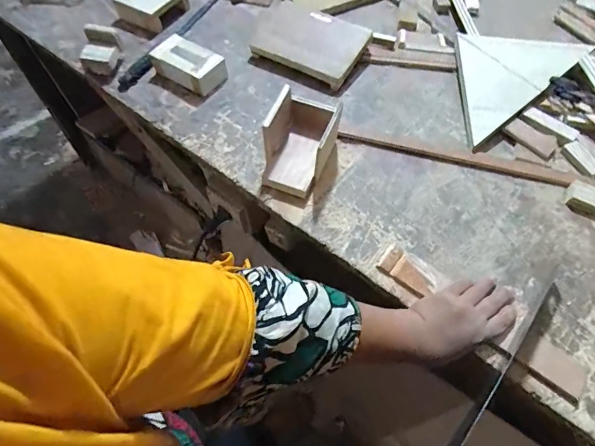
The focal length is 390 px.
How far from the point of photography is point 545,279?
506 mm

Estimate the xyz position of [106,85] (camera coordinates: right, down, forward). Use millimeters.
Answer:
(-320, -231, 687)

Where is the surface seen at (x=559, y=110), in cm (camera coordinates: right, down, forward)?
(45.1, -19.4, 65.2)

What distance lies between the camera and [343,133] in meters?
0.616

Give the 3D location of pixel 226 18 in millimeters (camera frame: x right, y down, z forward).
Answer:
(-138, -405, 792)

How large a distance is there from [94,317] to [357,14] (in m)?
0.782

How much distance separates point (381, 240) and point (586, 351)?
283mm

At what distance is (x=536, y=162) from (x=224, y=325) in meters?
0.565

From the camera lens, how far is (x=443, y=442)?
1.097 m

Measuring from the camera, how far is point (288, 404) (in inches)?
46.00

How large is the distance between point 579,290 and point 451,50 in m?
0.472

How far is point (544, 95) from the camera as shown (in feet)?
2.134

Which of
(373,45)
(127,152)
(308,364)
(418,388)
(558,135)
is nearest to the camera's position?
(308,364)

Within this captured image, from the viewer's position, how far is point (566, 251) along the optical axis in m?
0.532

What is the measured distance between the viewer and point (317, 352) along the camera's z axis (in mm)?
345

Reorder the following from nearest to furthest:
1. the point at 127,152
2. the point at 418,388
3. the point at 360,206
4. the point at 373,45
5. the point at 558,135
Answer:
the point at 360,206, the point at 558,135, the point at 373,45, the point at 418,388, the point at 127,152

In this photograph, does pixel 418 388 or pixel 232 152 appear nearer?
pixel 232 152

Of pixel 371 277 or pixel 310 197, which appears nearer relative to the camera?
pixel 371 277

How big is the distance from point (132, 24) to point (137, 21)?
0.020 m

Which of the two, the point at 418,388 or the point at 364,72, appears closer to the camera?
the point at 364,72

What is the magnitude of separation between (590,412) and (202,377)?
44.6 cm

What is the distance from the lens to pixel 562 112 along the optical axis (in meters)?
0.649

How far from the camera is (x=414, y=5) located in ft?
2.607
